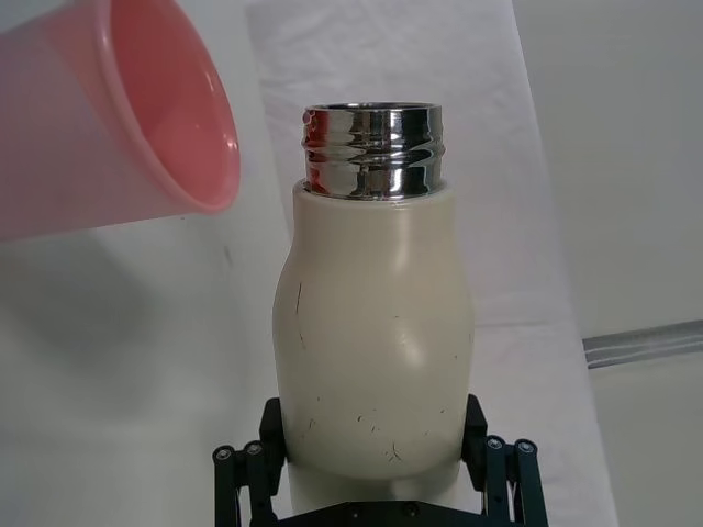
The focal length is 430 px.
In camera coordinates, the thermos at (374,342) has a depth of 4.9 inches.
The camera is separated from the cup lid at (126,120) by 3.9 inches.
Judging by eye, the spot at (647,73) is 26.9 inches from the camera.
The spot at (269,370) is at a depth of 14.1 inches.
